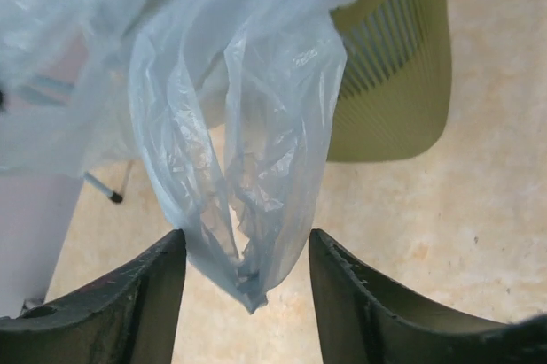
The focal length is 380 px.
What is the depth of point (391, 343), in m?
0.06
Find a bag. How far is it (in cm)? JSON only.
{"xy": [261, 37], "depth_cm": 14.6}
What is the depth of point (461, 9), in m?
0.48
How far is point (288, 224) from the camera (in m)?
0.14
